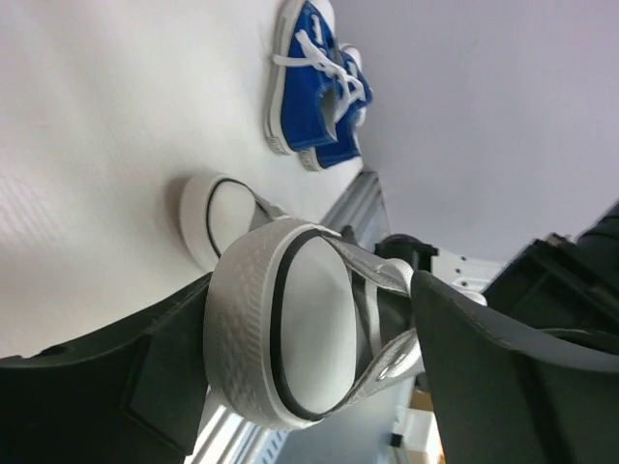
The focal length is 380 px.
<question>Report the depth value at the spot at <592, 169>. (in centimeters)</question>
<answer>67.1 centimeters</answer>
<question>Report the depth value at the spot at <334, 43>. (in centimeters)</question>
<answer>51.9 centimeters</answer>
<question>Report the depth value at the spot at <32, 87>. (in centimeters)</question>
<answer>22.5 centimeters</answer>
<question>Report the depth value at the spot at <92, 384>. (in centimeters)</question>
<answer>6.5 centimeters</answer>
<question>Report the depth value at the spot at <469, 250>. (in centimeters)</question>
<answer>85.4 centimeters</answer>
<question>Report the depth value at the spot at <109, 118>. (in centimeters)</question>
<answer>26.9 centimeters</answer>
